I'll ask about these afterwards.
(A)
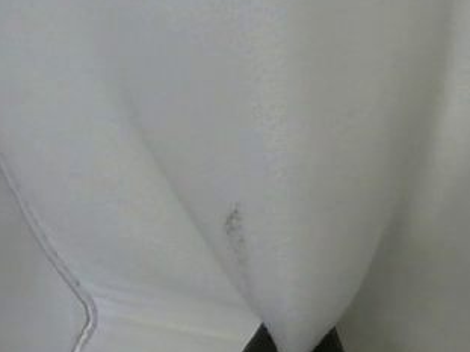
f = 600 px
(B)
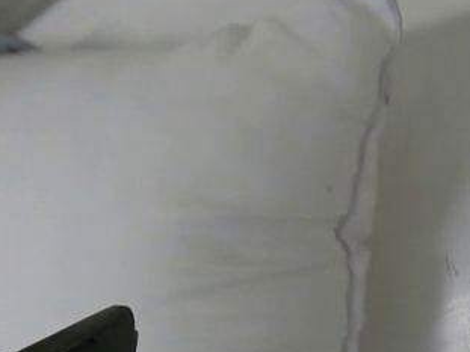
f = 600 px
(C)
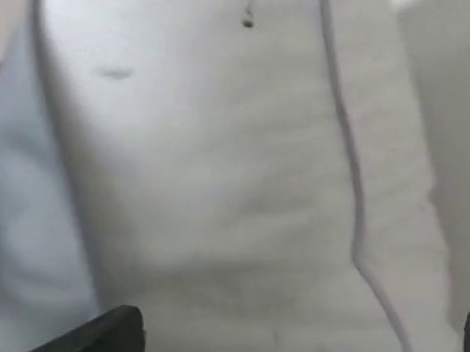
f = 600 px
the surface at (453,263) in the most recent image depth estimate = 28.6 cm
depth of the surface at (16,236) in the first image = 36.3 cm
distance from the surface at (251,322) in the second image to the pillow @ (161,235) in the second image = 5.9 cm
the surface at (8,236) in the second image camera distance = 33.1 cm
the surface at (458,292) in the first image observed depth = 28.8 cm
